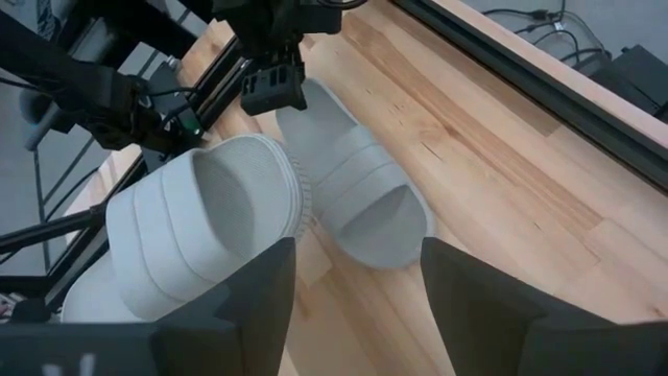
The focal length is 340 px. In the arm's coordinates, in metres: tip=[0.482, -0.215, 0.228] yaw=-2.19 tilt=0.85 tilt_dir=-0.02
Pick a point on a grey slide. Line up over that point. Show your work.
Grey slide: pixel (372, 212)
Where the gripper would land: (484, 280)
Error right in the image ≈ -0.085 m
Error up in the image ≈ 0.063 m
Image right, in the arm's axes = (cos(yaw), sin(yaw)) = (cos(-2.19), sin(-2.19)) = (-0.580, -0.814)
Image up, in the arm's axes = (-sin(yaw), cos(yaw)) = (0.814, -0.580)
Move = error right · image right + error up · image up = -0.085 · (-0.580, -0.814) + 0.063 · (0.814, -0.580) = (0.101, 0.033) m
Goal = tip + move = (0.482, -0.215) + (0.101, 0.033) = (0.583, -0.182) m
Distance to move = √(0.101² + 0.033²) = 0.106 m
Lined up before moving (within 0.02 m)? 0.106 ≥ 0.02, so no
